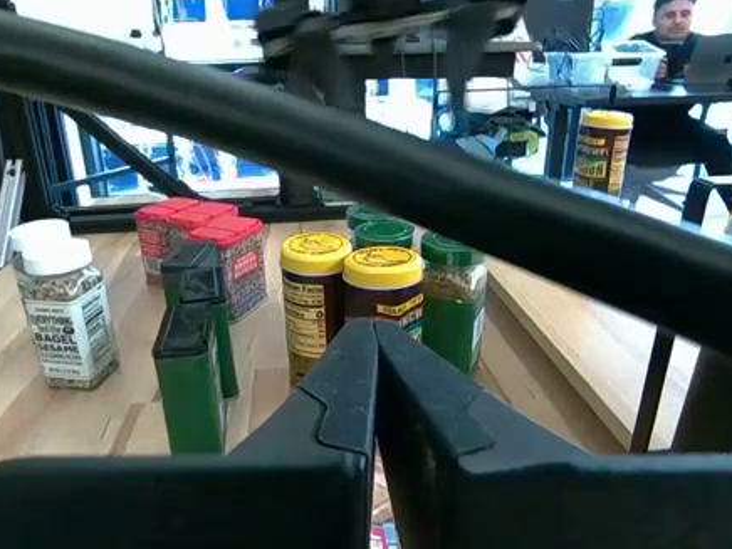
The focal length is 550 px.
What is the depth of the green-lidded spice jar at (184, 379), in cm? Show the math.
True size ≈ 2.3 cm
Endpoints: (160, 383), (216, 376)
Apparent size = sqrt((216 - 160)^2 + (383 - 376)^2) = 56 px
Depth = focal length * true size / apparent size = 550 * 2.3 / 56 = 22.6 cm
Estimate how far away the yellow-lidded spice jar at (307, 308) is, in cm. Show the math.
True size ≈ 4.0 cm
Endpoints: (284, 308), (343, 308)
Apparent size = 343 - 284 = 59 px
Depth = focal length * true size / apparent size = 550 * 4.0 / 59 = 37.3 cm
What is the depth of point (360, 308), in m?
0.337
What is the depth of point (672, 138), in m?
2.175
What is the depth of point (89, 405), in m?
0.393
